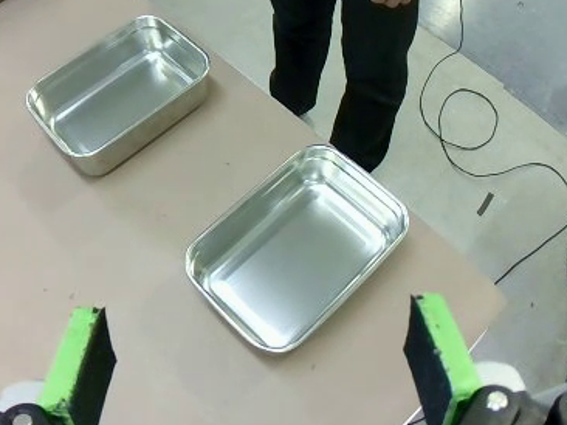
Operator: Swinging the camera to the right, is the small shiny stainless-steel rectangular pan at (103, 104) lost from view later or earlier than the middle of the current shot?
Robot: earlier
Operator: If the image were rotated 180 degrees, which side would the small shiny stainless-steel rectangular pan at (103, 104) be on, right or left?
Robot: right
